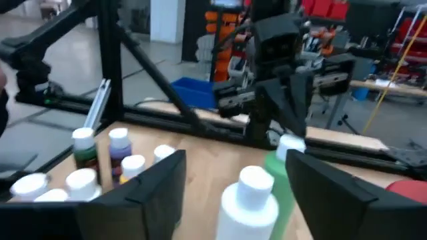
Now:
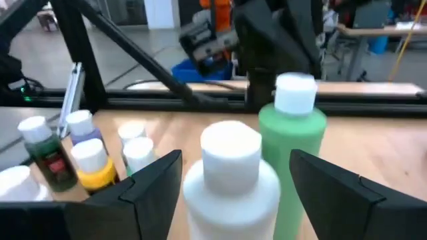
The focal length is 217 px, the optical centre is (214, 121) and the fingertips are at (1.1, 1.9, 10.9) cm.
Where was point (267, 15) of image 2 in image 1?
[278, 89]
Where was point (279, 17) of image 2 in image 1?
[284, 92]
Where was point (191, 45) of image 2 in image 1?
[218, 94]
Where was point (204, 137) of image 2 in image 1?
[241, 174]
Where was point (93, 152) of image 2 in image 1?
[137, 165]
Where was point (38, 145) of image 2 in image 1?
[83, 152]
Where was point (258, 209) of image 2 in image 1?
[265, 220]
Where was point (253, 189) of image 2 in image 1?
[264, 208]
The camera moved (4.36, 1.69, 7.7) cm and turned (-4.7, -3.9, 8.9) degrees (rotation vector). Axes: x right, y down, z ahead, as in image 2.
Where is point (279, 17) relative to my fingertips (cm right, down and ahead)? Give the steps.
Match in image 1: (284, 92)
Lens distortion: small
With the camera's turn undone = (284, 92) rotated by (4.7, 3.9, -8.9) degrees = (295, 61)
Disparity in y = 61 − 17 = 44 px
Pixels from centre = 61 − 121 = -60 px
Depth = (focal length × move down − pixels from centre × move ahead) / disparity = (217 × 1.69 − (-60) × 7.7) / 44 = (366.73 − (-462)) / 44 = 828.73 / 44 = 18.8 cm
Right of the camera = (x − centre x) × depth / focal length = (279 − 214) × 18.8 / 217 = 5.6 cm
Down from the camera = (y − centre y) × depth / focal length = (17 − 121) × 18.8 / 217 = -9.0 cm
Offset = (right, down, depth) − fingertips = (5.6, -9.0, 18.8) − (1.1, 1.9, 10.9) = (4.5, -10.9, 7.9) cm
Is that point where the fingertips would close? no
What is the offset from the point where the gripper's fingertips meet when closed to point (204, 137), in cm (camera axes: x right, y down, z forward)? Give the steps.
Match in image 1: (241, 174)
Lens distortion: small
With the camera's turn undone = (241, 174) rotated by (4.7, 3.9, -8.9) degrees = (262, 150)
Disparity in x = 262 − 204 = 58 px
Pixels from centre = 262 − 214 = 48 px
Depth = (focal length × move right − pixels from centre × move ahead) / disparity = (217 × 4.36 − 48 × 7.7) / 58 = (946.12 − 369.6) / 58 = 576.52 / 58 = 9.9 cm
Right of the camera = (x − centre x) × depth / focal length = (204 − 214) × 9.9 / 217 = -0.5 cm
Down from the camera = (y − centre y) × depth / focal length = (137 − 121) × 9.9 / 217 = 0.7 cm
Offset = (right, down, depth) − fingertips = (-0.5, 0.7, 9.9) − (1.1, 1.9, 10.9) = (-1.6, -1.2, -1.0) cm
Is that point where the fingertips would close? maybe
